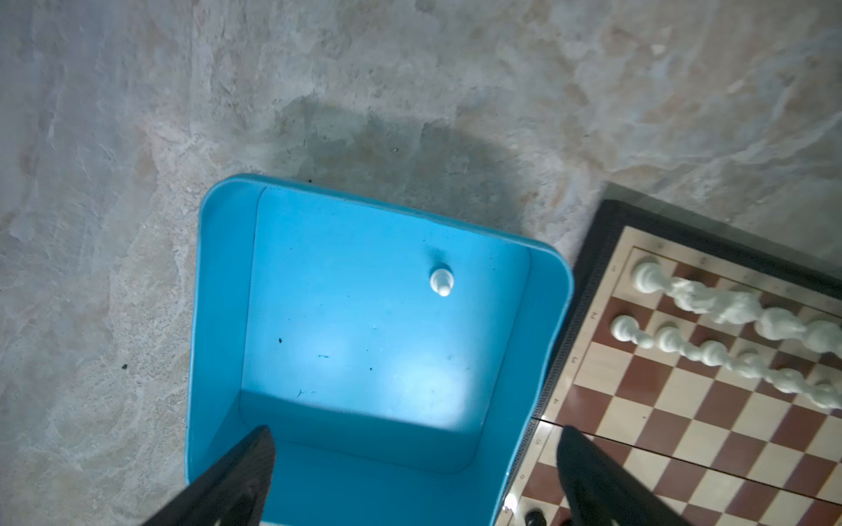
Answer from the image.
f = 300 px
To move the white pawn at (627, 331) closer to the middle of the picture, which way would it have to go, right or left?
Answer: left
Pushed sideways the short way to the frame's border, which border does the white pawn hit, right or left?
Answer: right
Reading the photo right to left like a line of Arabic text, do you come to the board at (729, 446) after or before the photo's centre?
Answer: before
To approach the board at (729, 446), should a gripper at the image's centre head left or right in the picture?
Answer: right
